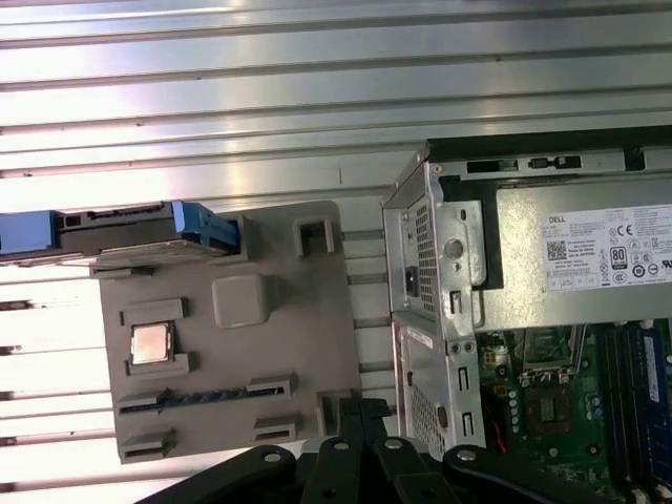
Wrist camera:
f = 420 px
Relative to the camera, the processor chip sits at a depth of 0.355 metres.
In camera coordinates, the disk has a depth of 0.220 metres.
The direct distance between the tray located at (237, 345) and the disk located at (114, 233) works out to 0.174 metres.
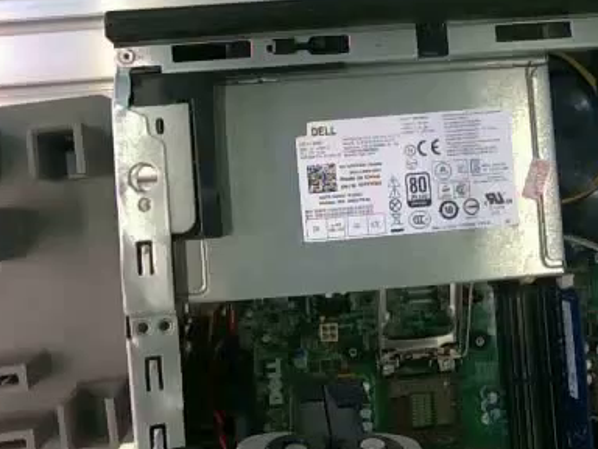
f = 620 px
Relative to the camera, the green motherboard sits at a depth of 0.356 metres.
In camera coordinates, the labelled power supply has a depth of 0.220 metres.
The direct distance between the green motherboard located at (320, 356) and the labelled power supply located at (382, 178) works out to 0.172 metres.
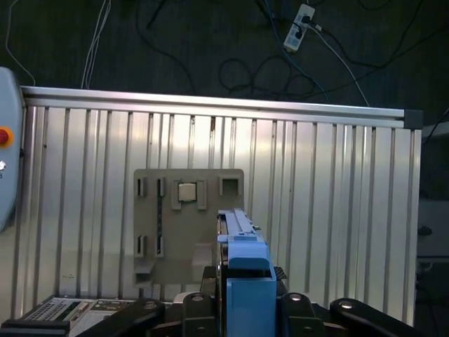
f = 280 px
Relative to the camera, the disk sits at a depth of 0.134 metres.
In camera coordinates, the square chip has a depth of 0.517 metres.
The direct distance between the square chip located at (186, 192) and the disk located at (243, 241) works out to 0.391 metres.
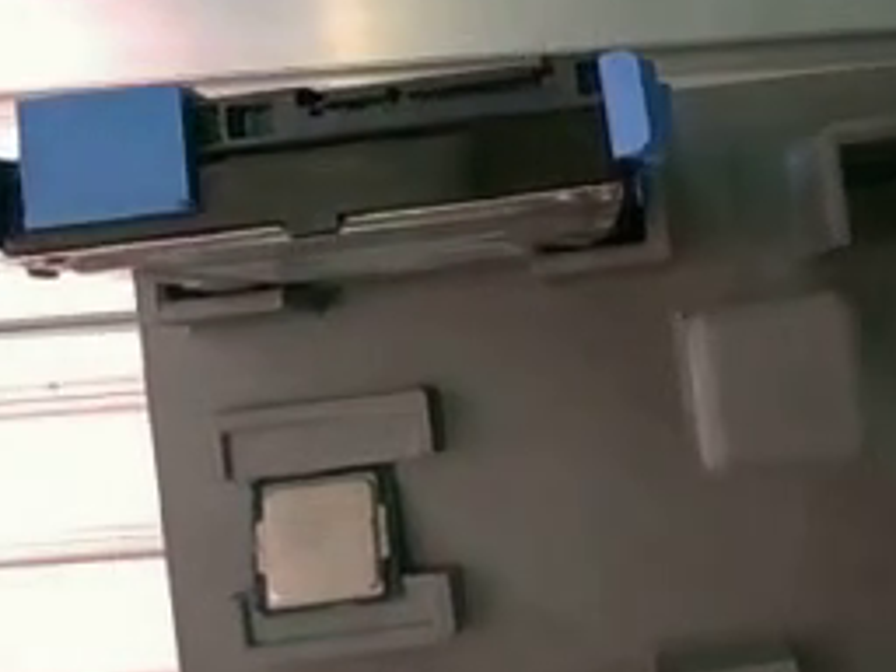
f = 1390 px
Relative to the camera, the disk sits at a depth of 0.222 metres.
In camera coordinates, the processor chip has a depth of 0.356 metres.
The direct distance between the disk located at (323, 159) and the processor chip located at (316, 544) works out to 0.163 metres.
